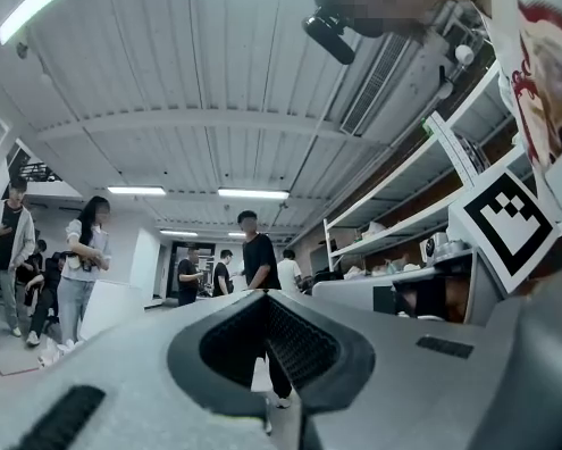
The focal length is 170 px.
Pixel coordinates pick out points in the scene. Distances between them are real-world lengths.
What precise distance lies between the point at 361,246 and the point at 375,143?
1.394 metres

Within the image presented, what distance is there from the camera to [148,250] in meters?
4.711

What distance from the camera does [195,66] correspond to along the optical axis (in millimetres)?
1184

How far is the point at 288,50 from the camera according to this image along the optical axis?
117.6 cm

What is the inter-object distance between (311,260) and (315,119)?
9.421 feet

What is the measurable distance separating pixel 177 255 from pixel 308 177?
5.592 m

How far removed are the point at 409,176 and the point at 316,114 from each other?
4.436 feet

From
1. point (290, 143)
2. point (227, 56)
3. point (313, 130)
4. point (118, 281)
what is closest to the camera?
point (227, 56)

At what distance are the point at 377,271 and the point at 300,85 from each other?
2.392m

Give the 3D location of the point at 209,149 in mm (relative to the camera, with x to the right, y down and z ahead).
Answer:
(-1111, -1176, 2368)

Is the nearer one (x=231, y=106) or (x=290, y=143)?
(x=231, y=106)

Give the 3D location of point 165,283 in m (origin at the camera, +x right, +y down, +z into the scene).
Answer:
(-4.386, 2.364, 5.648)

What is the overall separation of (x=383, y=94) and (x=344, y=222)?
173.9 centimetres

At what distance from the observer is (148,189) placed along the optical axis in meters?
2.471

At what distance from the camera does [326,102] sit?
5.850ft

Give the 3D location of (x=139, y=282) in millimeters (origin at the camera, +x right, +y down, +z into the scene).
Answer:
(-4326, 1904, 4219)

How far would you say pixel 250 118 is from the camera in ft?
5.771

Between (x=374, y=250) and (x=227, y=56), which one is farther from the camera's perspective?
(x=374, y=250)

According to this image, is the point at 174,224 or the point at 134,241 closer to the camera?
the point at 134,241

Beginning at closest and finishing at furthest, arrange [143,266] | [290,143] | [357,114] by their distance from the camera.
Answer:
[357,114], [290,143], [143,266]

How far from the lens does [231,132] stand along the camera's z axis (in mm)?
2114

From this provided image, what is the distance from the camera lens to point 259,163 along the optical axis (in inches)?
110.27

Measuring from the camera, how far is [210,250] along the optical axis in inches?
233.23
